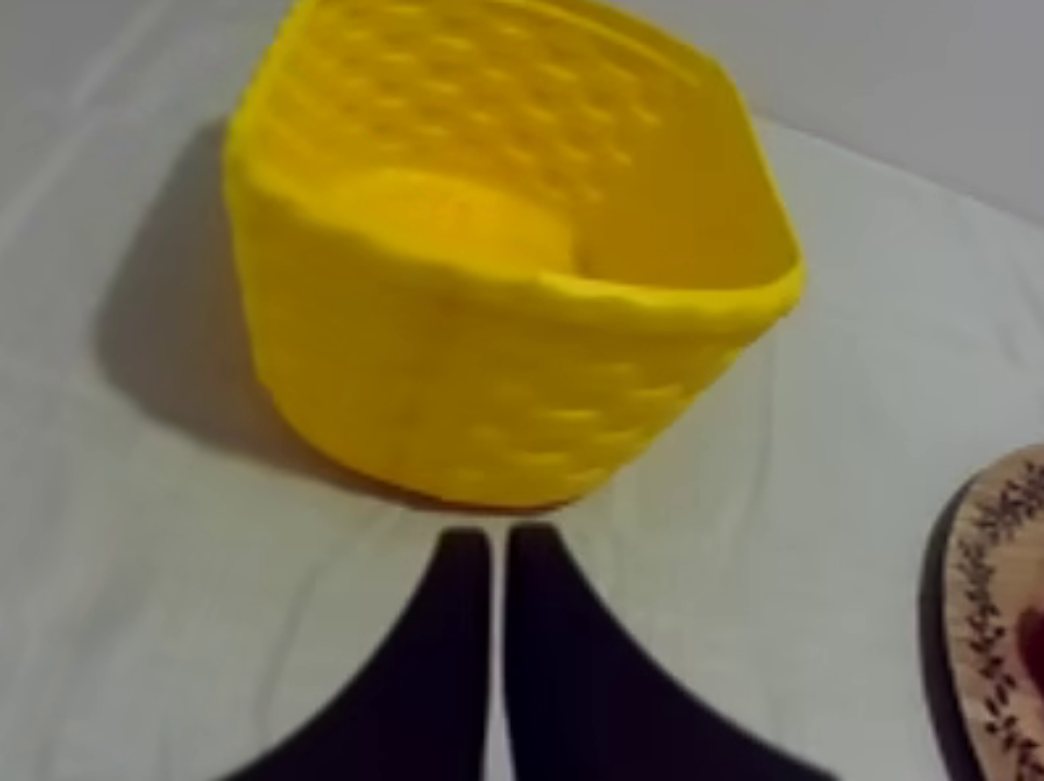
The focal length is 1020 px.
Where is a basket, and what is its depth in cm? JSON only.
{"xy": [616, 232], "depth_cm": 47.2}
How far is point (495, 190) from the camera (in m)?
0.498
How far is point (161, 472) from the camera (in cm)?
34.8
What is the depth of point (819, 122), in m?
0.708
